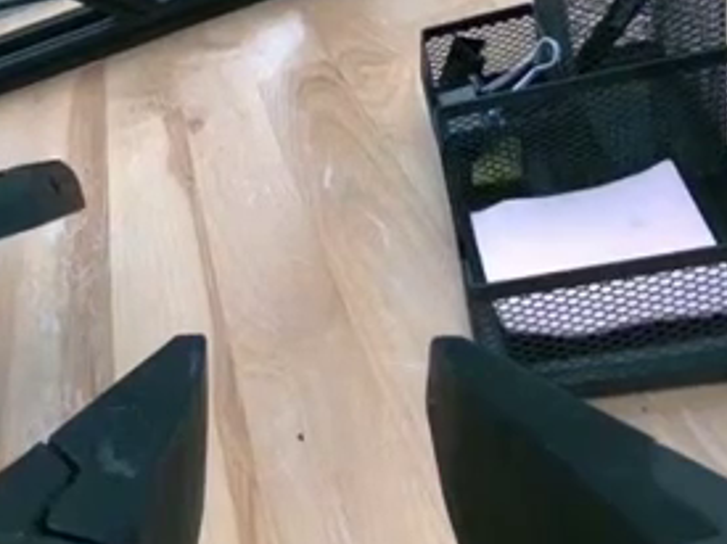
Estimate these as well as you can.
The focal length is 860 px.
What's the camera depth reading for point (487, 130) (mm)? Roughly is fine. About 330 mm from the camera.
Would point (622, 112) be farther from the viewpoint than point (408, 460)? Reply YES or NO. YES.
What's the depth to point (625, 91) (mm)? Roughly is fine. Maybe 317 mm.
Does point (138, 281) appear deeper in the image than point (619, 323)? Reply YES or NO. YES.
Give the 3D distance separating point (133, 146) and point (138, 281). Report lengths in mm. Roughly is fine. Close to 131 mm.
